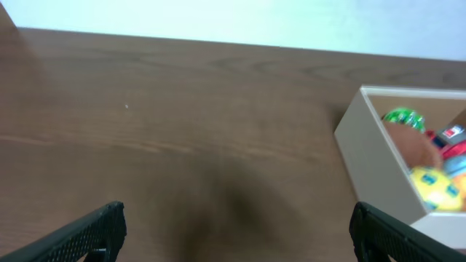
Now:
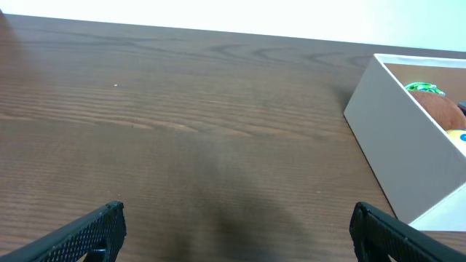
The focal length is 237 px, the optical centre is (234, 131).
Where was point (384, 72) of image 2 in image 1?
[366, 107]
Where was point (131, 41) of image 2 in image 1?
[137, 56]
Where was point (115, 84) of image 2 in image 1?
[125, 105]
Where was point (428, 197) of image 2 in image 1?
hidden
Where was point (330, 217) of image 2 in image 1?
[314, 236]
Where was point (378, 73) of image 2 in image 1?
[362, 107]
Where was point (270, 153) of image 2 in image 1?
[265, 176]
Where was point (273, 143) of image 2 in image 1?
[268, 165]
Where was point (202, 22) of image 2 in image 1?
[204, 34]
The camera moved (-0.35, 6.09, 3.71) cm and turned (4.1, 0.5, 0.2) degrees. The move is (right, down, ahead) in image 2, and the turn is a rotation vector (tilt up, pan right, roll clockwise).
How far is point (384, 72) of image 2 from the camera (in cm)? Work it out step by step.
Match in image 1: (366, 107)
Lens distortion: small
Without the rotation = (366, 107) rotated by (-4.1, -0.5, -0.2) degrees = (363, 124)
Disparity in y = 124 - 72 = 52 px
Pixels from centre = 124 - 131 = -7 px
Depth = (focal length * move down - pixels from centre * move ahead) / disparity = (237 * 6.09 - (-7) * 3.71) / 52 = (1443.33 - (-25.97)) / 52 = 1469.3 / 52 = 28.3 cm
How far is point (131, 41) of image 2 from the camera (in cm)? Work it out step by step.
Match in image 1: (137, 56)
Lens distortion: small
Without the rotation = (137, 56) rotated by (-4.1, -0.5, -0.2) degrees = (136, 74)
Disparity in y = 74 - 41 = 33 px
Pixels from centre = 74 - 131 = -57 px
Depth = (focal length * move down - pixels from centre * move ahead) / disparity = (237 * 6.09 - (-57) * 3.71) / 33 = (1443.33 - (-211.47)) / 33 = 1654.8 / 33 = 50.1 cm
